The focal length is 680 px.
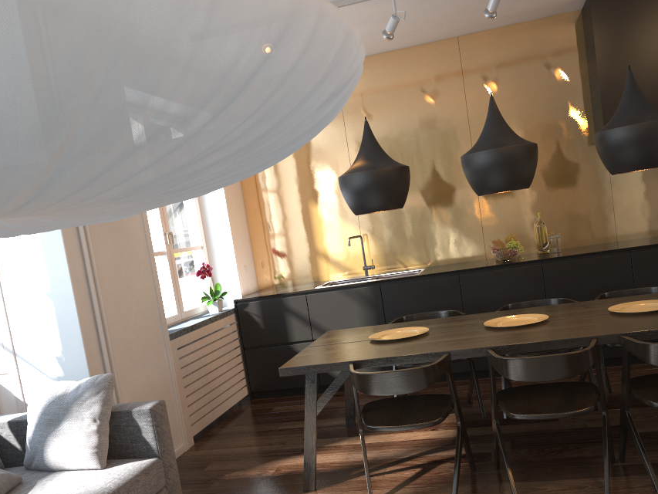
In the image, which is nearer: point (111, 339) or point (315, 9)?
point (315, 9)

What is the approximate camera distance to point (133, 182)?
0.94 metres

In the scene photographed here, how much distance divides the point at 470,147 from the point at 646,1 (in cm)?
165

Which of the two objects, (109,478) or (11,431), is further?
(11,431)

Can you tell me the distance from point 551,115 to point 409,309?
6.62 ft

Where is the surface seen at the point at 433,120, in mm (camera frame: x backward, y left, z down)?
(-6008, -901, -1091)

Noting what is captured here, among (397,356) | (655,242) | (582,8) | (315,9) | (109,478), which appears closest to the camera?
(315,9)

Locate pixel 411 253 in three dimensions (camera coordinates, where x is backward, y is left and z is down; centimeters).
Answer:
(-612, -74, 6)

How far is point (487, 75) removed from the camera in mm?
5881

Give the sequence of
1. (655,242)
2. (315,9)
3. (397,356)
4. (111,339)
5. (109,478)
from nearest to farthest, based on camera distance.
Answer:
(315,9) → (109,478) → (397,356) → (111,339) → (655,242)

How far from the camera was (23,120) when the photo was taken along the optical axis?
2.19 ft

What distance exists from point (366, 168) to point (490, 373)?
129 cm

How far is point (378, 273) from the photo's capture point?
620cm

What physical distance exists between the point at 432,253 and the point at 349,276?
0.79 meters

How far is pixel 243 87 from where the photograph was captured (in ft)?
2.64

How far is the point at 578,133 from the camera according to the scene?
5.74 metres

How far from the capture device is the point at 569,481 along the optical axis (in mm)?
3177

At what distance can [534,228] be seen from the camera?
5860 mm

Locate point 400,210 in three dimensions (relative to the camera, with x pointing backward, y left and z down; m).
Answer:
(-6.12, -0.64, -0.32)

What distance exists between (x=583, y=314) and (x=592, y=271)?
58.0 inches

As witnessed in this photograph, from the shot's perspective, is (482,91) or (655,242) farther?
(482,91)

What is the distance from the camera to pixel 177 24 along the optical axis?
67 centimetres

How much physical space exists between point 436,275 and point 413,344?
181cm
